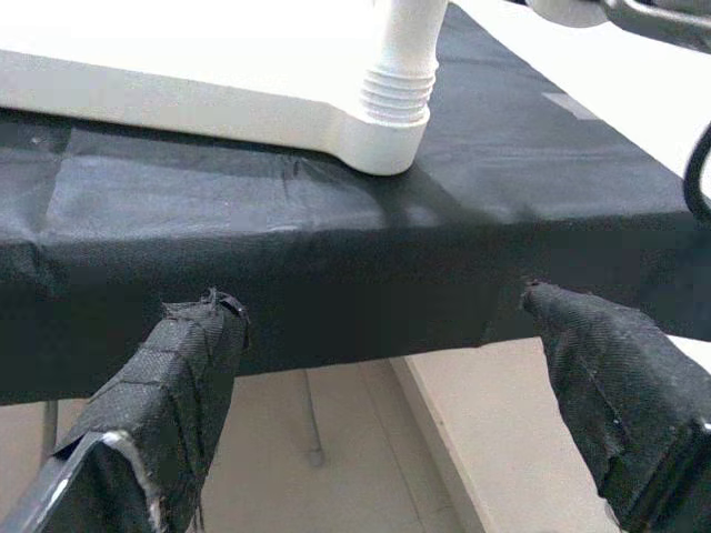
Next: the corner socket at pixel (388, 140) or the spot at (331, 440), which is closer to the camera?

I'd say the corner socket at pixel (388, 140).

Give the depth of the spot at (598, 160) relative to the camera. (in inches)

Maybe 14.7 in.

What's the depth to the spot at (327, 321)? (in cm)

Maybe 26.8 cm.

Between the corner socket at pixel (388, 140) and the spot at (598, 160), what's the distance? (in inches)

About 8.2 in apart.

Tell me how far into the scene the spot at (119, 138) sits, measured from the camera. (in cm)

27.6 cm, roughly.

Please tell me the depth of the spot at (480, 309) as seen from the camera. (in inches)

Its depth is about 12.0 in.

